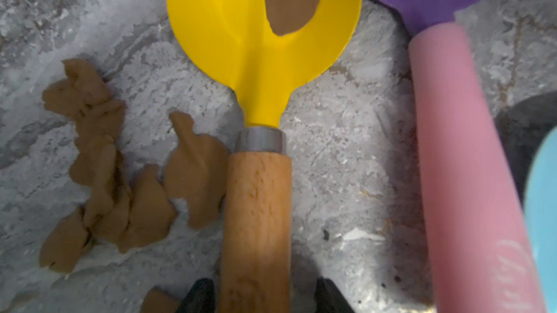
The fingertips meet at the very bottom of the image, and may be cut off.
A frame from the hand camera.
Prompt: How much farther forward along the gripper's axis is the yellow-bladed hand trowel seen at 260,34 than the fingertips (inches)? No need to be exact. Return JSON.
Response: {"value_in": 2}

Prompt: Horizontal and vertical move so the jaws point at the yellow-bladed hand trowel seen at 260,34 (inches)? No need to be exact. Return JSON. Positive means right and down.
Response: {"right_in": 0, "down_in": -3}

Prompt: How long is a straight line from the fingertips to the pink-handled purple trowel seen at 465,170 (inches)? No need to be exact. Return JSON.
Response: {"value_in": 3}

